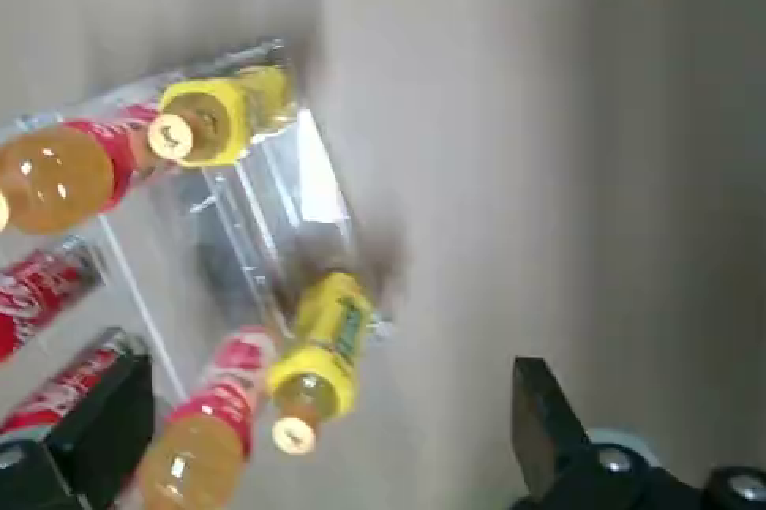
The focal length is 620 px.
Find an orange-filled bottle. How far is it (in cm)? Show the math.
Location: (56, 176)
Edge pixels: (48, 128), (77, 223)
Size in the image = √((77 − 48)² + (223 − 128)²) = 99 px
True size ≈ 6.1 cm
Depth = focal length × true size ÷ size in the image = 620 × 6.1 ÷ 99 = 38.2 cm
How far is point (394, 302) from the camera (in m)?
0.63
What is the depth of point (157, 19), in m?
0.59
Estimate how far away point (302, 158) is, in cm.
60.6
